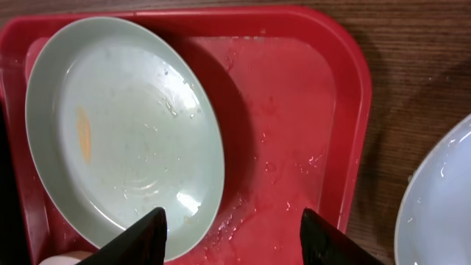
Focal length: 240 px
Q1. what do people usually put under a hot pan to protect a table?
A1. a trivet

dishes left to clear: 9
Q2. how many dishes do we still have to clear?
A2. There are 9 dishes left to clear.

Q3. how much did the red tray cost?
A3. I can't tell the tray's price from a photo.

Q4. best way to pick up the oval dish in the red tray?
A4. Grip it gently by the rim and lift it slowly, keeping it level.

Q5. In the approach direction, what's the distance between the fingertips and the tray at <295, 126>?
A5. 2.5 inches

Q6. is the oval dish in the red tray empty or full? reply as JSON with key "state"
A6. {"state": "empty"}

